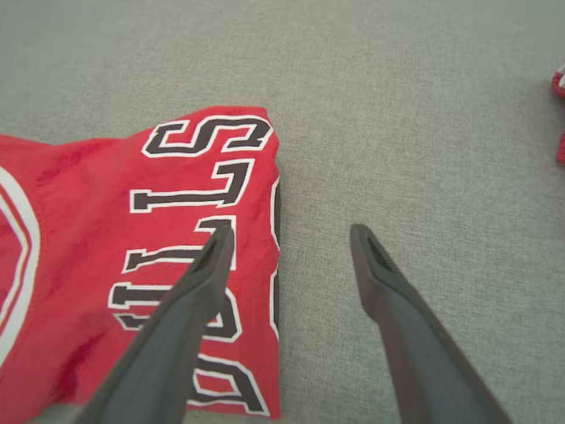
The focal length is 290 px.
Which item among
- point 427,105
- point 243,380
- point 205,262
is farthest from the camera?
point 427,105

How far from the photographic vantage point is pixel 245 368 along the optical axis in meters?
0.132

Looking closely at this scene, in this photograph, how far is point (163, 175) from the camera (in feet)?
0.517

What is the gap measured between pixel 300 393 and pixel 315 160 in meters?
0.141

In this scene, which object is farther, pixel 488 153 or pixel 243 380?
pixel 488 153

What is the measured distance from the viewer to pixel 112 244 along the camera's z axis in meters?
0.156

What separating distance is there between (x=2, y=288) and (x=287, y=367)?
0.570 feet

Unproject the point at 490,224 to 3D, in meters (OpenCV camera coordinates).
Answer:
(0.126, 0.007, 0.176)

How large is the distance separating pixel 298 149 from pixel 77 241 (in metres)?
0.147

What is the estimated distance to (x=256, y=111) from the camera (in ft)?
0.546

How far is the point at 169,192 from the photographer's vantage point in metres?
0.157

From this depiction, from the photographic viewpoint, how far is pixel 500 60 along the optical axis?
0.240m

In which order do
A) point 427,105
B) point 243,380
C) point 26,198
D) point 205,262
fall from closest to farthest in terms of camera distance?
point 205,262, point 243,380, point 26,198, point 427,105

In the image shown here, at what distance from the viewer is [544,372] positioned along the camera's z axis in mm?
145

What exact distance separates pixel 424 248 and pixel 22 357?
22.9cm

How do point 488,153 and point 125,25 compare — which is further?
point 125,25

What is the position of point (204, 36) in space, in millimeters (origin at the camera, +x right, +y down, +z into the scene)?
(-74, -168, 275)

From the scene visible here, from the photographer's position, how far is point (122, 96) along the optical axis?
0.243 meters

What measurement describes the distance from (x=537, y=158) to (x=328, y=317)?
178mm

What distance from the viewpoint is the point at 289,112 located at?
0.221 metres

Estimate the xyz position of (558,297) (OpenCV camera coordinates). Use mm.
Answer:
(153, 47, 157)

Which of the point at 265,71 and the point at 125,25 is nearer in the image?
the point at 265,71

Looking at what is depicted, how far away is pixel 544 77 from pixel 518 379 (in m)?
0.232
